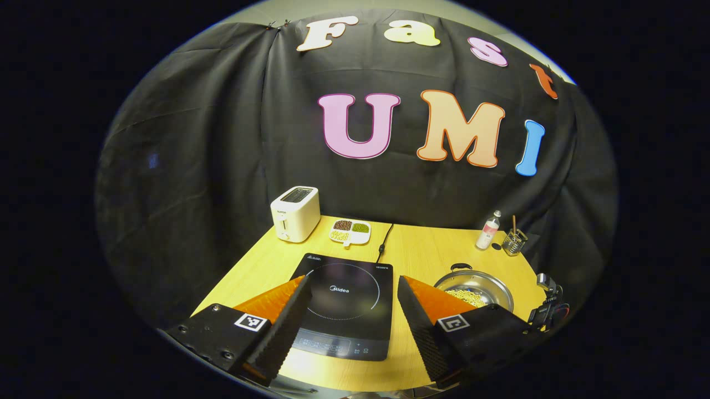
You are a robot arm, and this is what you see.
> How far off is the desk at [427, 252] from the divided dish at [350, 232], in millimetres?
310 mm
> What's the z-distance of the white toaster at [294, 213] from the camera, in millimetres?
552 mm
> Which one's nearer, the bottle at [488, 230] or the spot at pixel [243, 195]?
the bottle at [488, 230]
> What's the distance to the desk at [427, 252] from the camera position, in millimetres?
602 mm
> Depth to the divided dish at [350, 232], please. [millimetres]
683 mm
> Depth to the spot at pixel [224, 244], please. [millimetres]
649 mm
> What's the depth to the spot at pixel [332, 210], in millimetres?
782 mm
